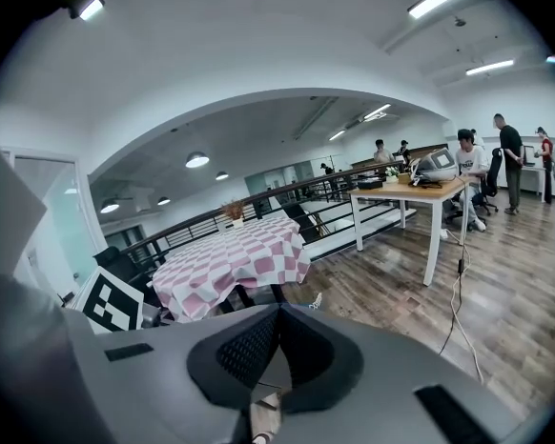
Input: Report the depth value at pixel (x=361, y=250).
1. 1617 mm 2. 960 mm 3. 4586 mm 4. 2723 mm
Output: 1.
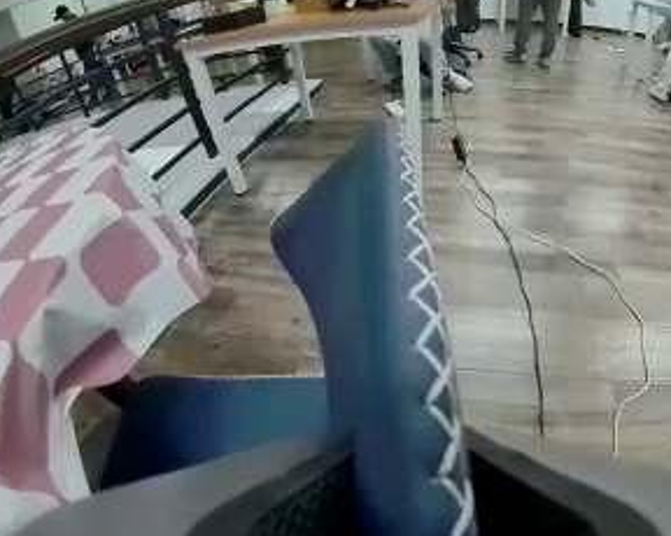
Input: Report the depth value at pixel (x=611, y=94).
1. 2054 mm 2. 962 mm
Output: 1.
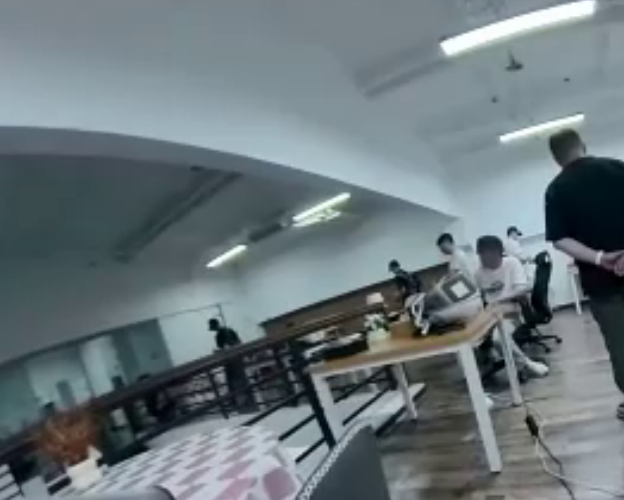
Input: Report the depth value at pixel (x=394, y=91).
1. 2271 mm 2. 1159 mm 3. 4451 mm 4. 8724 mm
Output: 3.
